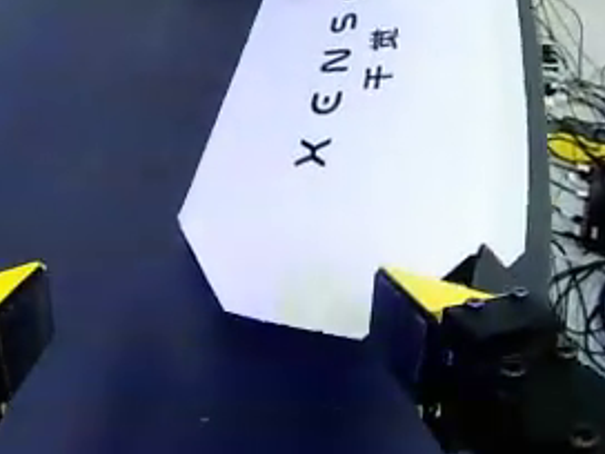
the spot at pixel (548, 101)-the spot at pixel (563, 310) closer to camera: spot at pixel (563, 310)
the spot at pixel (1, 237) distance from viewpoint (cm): 25
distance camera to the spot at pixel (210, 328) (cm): 24
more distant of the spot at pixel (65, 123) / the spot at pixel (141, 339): spot at pixel (65, 123)
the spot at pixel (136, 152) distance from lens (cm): 27
